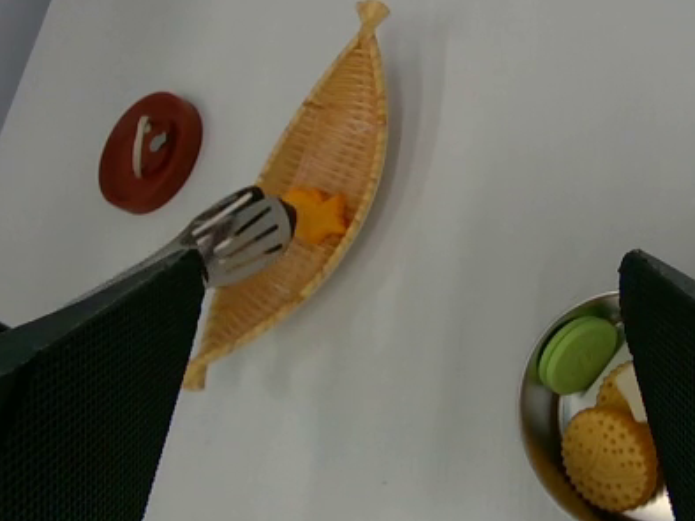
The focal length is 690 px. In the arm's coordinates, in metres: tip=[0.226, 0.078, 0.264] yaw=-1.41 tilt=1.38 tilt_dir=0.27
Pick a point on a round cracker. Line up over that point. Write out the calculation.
Round cracker: at (605, 445)
Going straight down, the gripper lands at: (662, 405)
Error right in the picture ≈ -0.020 m
Error up in the picture ≈ -0.020 m
Picture right, in the arm's axes = (cos(yaw), sin(yaw)) = (cos(-1.41), sin(-1.41)) = (0.160, -0.987)
Picture up, in the arm's axes = (-sin(yaw), cos(yaw)) = (0.987, 0.160)
Move = error right × picture right + error up × picture up = -0.020 × (0.160, -0.987) + (-0.020) × (0.987, 0.160) = (-0.023, 0.017) m
Target = tip + move = (0.226, 0.078) + (-0.023, 0.017) = (0.203, 0.095) m
Distance to move = √((-0.023)² + 0.017²) = 0.029 m
Lined up to begin with (within 0.02 m)? 0.029 ≥ 0.02, so no
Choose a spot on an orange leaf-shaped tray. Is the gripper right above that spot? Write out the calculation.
Orange leaf-shaped tray: at (330, 145)
Going straight down, the gripper lands at: (662, 405)
Error right in the picture ≈ -0.205 m
Error up in the picture ≈ 0.195 m
Picture right, in the arm's axes = (cos(yaw), sin(yaw)) = (cos(-1.41), sin(-1.41)) = (0.160, -0.987)
Picture up, in the arm's axes = (-sin(yaw), cos(yaw)) = (0.987, 0.160)
Move = error right × picture right + error up × picture up = -0.205 × (0.160, -0.987) + 0.195 × (0.987, 0.160) = (0.160, 0.234) m
Target = tip + move = (0.226, 0.078) + (0.160, 0.234) = (0.386, 0.312) m
Distance to move = √(0.160² + 0.234²) = 0.283 m
Lined up (within 0.02 m)? 0.283 ≥ 0.02, so no
